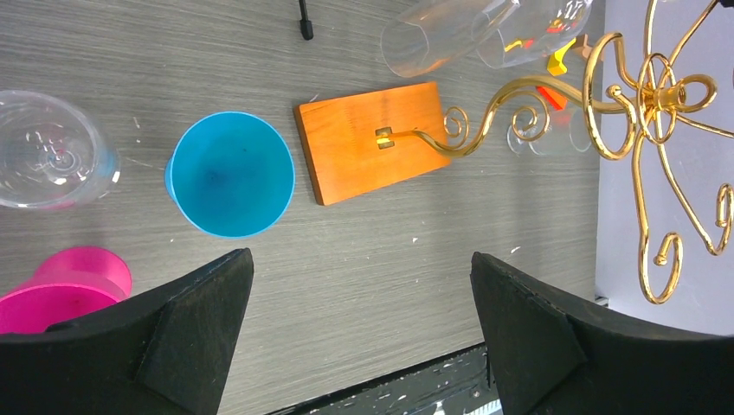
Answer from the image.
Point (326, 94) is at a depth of 46 centimeters.
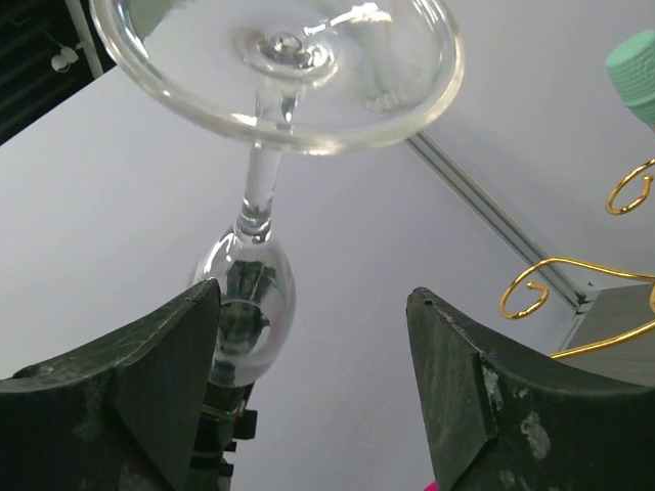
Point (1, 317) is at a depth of 63 centimeters.
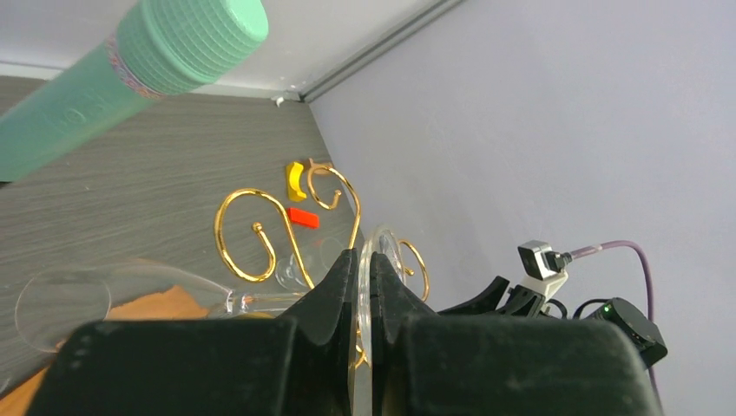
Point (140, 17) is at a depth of 16 centimeters.
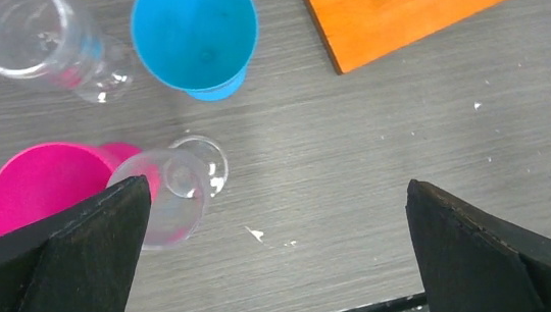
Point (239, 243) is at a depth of 46 centimeters.
